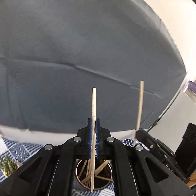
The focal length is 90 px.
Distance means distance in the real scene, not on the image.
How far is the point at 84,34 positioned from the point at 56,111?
0.253 meters

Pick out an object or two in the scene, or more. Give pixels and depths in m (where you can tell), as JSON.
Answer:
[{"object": "pale wooden chopstick", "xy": [94, 108], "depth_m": 0.133}, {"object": "grey backdrop", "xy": [63, 68], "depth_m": 0.213}, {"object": "dark round holder", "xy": [102, 183]}, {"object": "small potted plant", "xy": [7, 166]}]

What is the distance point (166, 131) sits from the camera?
0.655 meters

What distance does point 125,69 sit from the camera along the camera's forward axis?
0.277 metres

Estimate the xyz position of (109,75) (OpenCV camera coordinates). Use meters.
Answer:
(0.036, -0.067, 0.274)

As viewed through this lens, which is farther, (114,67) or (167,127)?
(167,127)

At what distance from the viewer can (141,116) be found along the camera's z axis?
1.747 ft

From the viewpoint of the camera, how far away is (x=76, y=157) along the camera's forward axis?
0.066 m

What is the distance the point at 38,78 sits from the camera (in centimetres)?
20.3

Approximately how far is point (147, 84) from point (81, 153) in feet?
1.276

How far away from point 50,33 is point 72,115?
0.907 ft

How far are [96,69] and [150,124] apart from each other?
0.756 metres

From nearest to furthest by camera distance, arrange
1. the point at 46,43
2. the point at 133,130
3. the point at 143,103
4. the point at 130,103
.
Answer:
the point at 46,43 → the point at 130,103 → the point at 143,103 → the point at 133,130

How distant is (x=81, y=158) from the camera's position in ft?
0.216

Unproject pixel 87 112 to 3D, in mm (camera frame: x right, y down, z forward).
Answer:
(-38, 56, 346)

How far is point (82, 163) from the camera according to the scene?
19.5 centimetres

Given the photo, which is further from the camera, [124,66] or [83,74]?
[124,66]

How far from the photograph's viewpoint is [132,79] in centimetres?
31.3
